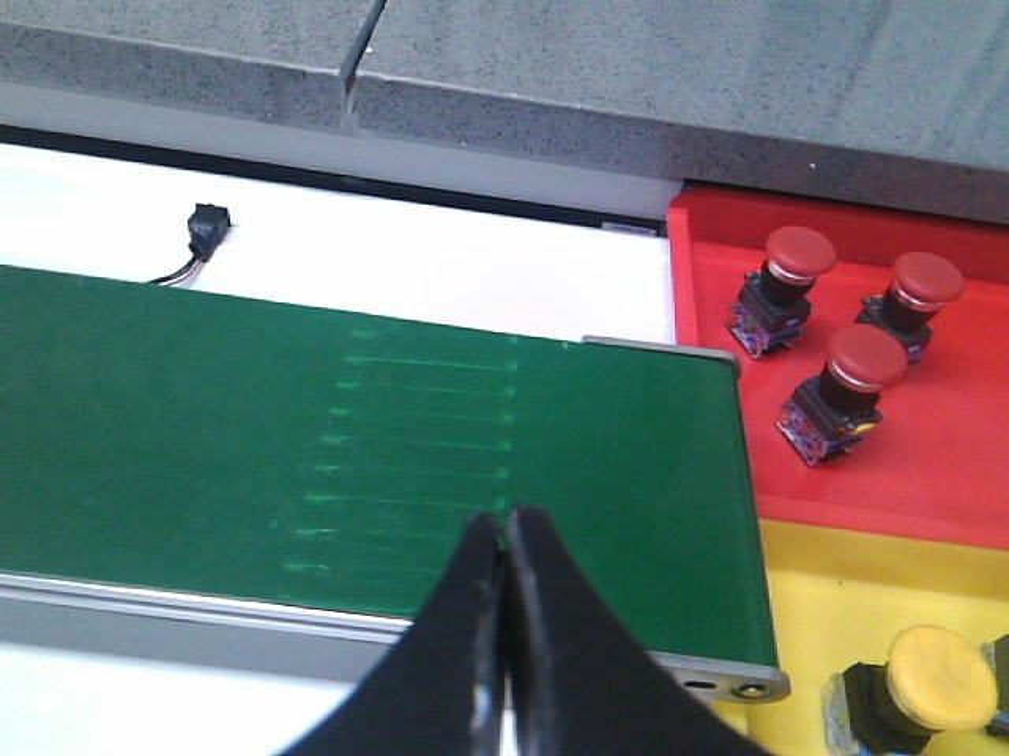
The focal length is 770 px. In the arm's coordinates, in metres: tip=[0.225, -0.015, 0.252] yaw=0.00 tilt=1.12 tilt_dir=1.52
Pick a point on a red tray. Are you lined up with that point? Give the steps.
Red tray: pixel (926, 476)
Spot straight below the gripper: below the image
Error right in the image ≈ 0.248 m
Error up in the image ≈ 0.188 m
Image right, in the arm's axes = (cos(yaw), sin(yaw)) = (cos(0.00), sin(0.00)) = (1.000, 0.000)
Image up, in the arm's axes = (-sin(yaw), cos(yaw)) = (0.000, 1.000)
Move = error right × image right + error up × image up = 0.248 × (1.000, 0.000) + 0.188 × (0.000, 1.000) = (0.248, 0.188) m
Goal = tip + move = (0.225, -0.015) + (0.248, 0.188) = (0.473, 0.173) m
Distance to move = √(0.248² + 0.188²) = 0.311 m
Lined up (within 0.02 m)? 0.311 ≥ 0.02, so no
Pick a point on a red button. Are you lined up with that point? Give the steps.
Red button: pixel (926, 276)
Spot straight below the gripper: below the image
Error right in the image ≈ 0.240 m
Error up in the image ≈ 0.264 m
Image right, in the arm's axes = (cos(yaw), sin(yaw)) = (cos(0.00), sin(0.00)) = (1.000, 0.000)
Image up, in the arm's axes = (-sin(yaw), cos(yaw)) = (0.000, 1.000)
Move = error right × image right + error up × image up = 0.240 × (1.000, 0.000) + 0.264 × (0.000, 1.000) = (0.240, 0.264) m
Goal = tip + move = (0.225, -0.015) + (0.240, 0.264) = (0.465, 0.249) m
Distance to move = √(0.240² + 0.264²) = 0.357 m
Lined up (within 0.02 m)? 0.357 ≥ 0.02, so no
